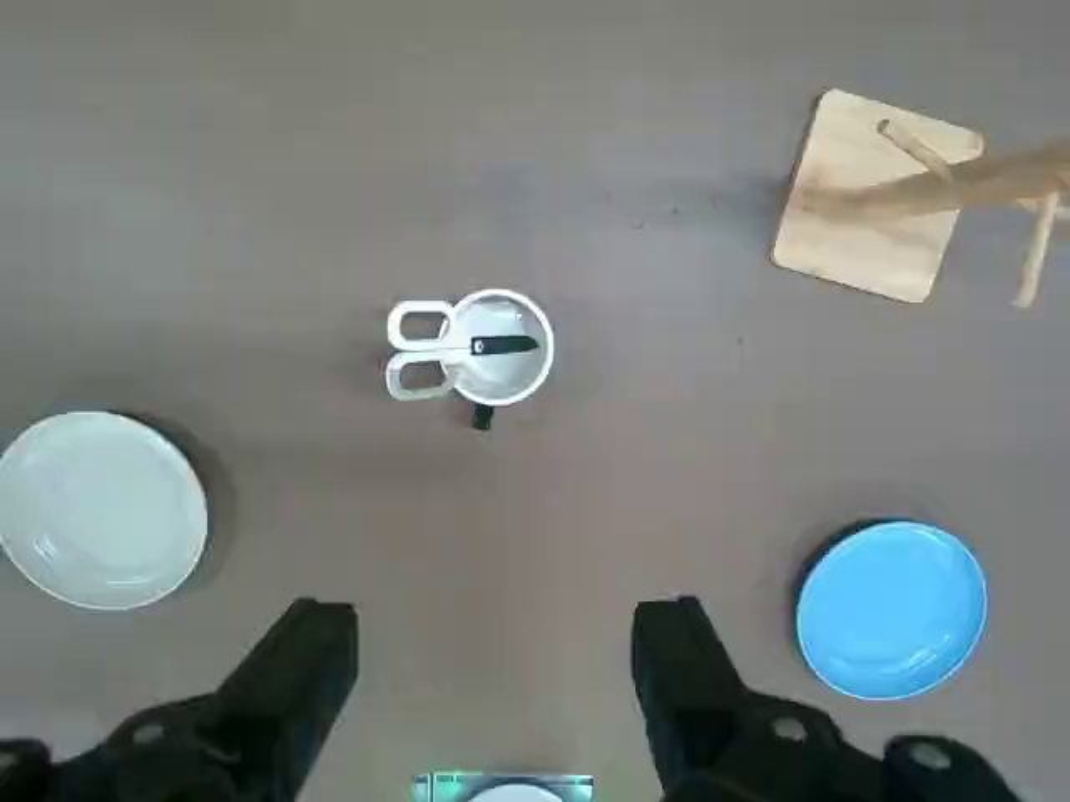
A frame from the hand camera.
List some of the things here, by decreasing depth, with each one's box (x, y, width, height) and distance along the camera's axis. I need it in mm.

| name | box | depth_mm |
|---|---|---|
| blue plate | [796, 521, 192, 179] | 677 |
| white plate | [0, 411, 207, 199] | 634 |
| white mug | [385, 289, 170, 119] | 574 |
| wooden mug rack | [772, 90, 298, 217] | 563 |

